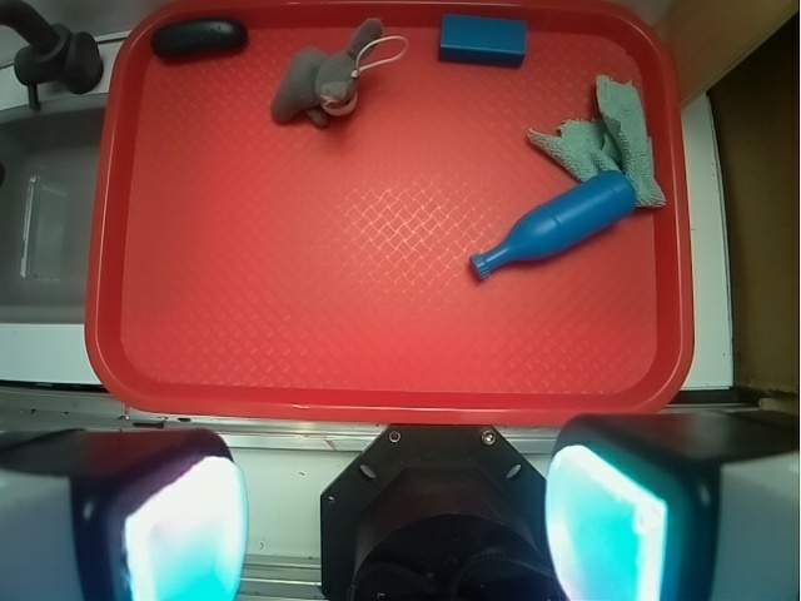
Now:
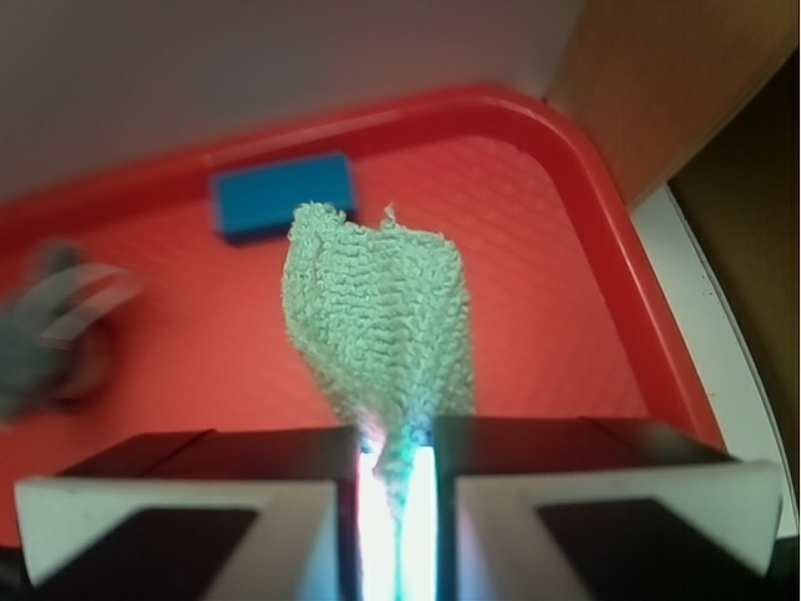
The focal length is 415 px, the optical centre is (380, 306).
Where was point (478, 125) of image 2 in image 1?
[607, 31]
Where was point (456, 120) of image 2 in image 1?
[595, 23]
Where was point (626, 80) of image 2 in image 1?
[700, 28]
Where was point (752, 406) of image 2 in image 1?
[717, 242]
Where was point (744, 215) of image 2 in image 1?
[746, 129]
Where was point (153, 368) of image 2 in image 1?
[385, 117]
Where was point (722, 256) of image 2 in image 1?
[728, 153]
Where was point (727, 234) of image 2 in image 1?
[734, 140]
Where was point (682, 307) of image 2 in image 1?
[694, 174]
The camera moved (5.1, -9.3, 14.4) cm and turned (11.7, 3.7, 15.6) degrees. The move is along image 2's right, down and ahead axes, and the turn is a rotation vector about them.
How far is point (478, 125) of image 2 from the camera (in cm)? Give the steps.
Same point in image 1: (607, 31)
Lens distortion: too large to triangulate
Estimated depth ≈ 19.7 cm
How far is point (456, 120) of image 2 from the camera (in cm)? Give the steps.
Same point in image 1: (595, 23)
Lens distortion: too large to triangulate
Estimated depth ≈ 19.4 cm
